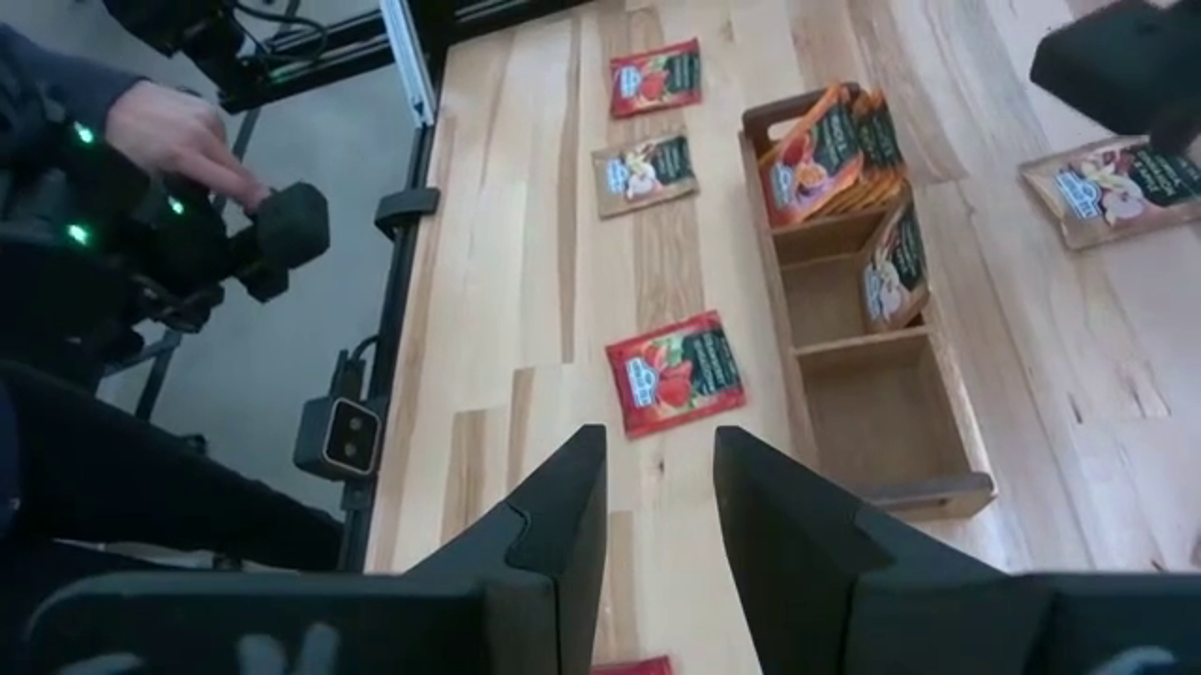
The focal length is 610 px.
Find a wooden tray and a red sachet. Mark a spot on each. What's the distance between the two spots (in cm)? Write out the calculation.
Wooden tray: at (882, 413), depth: about 32.5 cm
Red sachet: at (672, 366), depth: about 37.9 cm
Difference across the image: about 10.9 cm
Depth difference = 37.9 - 32.5 = 5.4 cm
Total distance = sqrt(difference across the image^2 + depth difference^2) = sqrt(10.9^2 + 5.4^2) = 12.2 cm
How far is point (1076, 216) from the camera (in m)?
0.342
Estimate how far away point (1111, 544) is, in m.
0.276
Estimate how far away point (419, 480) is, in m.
0.405
